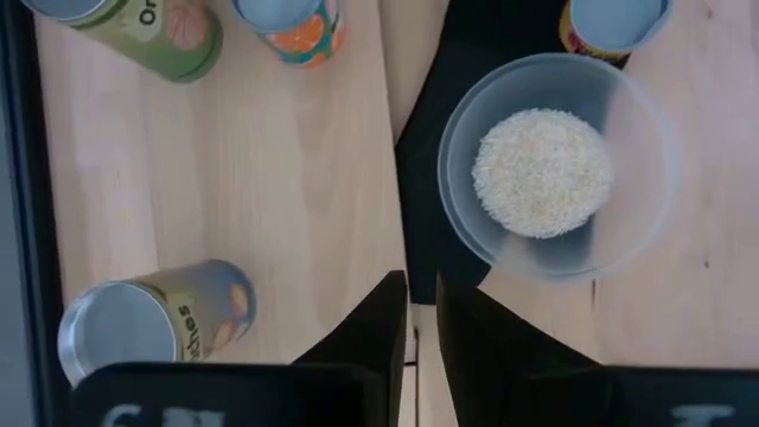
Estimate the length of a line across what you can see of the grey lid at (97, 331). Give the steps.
Actual size ≈ 5.6 cm
Edge pixels: (58, 341), (167, 315)
Size in the image = √((167 - 58)² + (341 - 315)²) = 112 px
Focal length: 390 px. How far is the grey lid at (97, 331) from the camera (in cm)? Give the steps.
Depth = focal length · actual size / size in the image = 390 · 5.6 / 112 = 19.5 cm
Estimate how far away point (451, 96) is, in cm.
31.2
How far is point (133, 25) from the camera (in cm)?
22.4
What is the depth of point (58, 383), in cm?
35.3
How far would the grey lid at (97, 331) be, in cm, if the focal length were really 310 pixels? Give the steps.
Depth = focal length · actual size / size in the image = 310 · 5.6 / 112 = 15.5 cm
